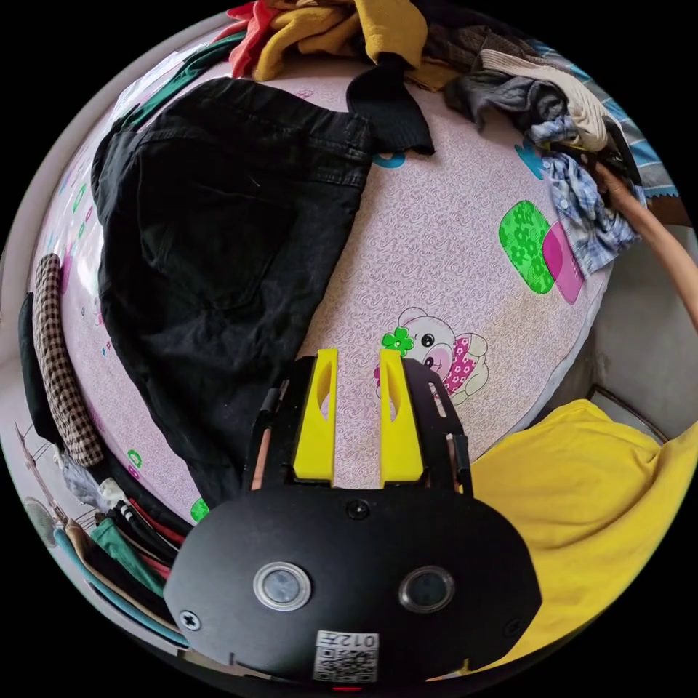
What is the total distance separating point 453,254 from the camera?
19.8 centimetres

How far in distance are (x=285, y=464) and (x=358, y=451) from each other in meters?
0.200

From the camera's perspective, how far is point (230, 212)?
14.5cm

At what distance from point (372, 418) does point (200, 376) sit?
0.689ft

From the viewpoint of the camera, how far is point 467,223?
190 mm

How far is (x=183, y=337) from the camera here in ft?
0.608

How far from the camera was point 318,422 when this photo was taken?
0.079 meters

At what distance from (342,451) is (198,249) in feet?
0.919

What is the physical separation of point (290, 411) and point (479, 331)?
0.747 feet

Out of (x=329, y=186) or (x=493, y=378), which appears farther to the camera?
(x=493, y=378)

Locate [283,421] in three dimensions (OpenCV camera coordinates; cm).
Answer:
(-2.8, 2.7, 7.9)

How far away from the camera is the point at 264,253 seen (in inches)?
6.99

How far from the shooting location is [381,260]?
197mm

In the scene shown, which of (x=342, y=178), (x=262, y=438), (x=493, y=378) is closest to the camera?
(x=262, y=438)

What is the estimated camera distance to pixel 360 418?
23.5 cm

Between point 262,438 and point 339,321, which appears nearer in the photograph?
point 262,438

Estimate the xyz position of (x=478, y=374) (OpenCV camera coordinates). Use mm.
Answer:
(157, 22, 228)

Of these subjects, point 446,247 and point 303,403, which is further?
point 446,247

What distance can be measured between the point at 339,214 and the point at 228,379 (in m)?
0.208

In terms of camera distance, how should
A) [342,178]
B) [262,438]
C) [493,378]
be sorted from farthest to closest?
1. [493,378]
2. [342,178]
3. [262,438]

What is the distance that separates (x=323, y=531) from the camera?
4.2 centimetres

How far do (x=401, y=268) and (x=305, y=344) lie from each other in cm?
13.0

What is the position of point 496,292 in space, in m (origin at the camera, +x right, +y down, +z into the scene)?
(0.177, -0.078, 0.208)
